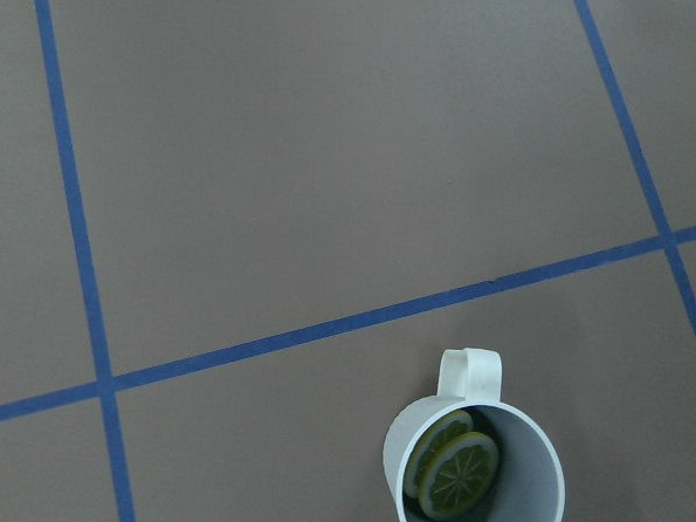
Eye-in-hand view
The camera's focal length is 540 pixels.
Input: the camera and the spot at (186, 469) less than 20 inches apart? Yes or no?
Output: Yes.
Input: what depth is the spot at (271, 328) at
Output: Approx. 14.5 inches.
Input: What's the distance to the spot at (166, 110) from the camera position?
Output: Approx. 15.5 inches.
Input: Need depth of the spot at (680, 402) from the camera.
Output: Approx. 14.6 inches.
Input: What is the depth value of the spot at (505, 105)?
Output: Approx. 15.9 inches.
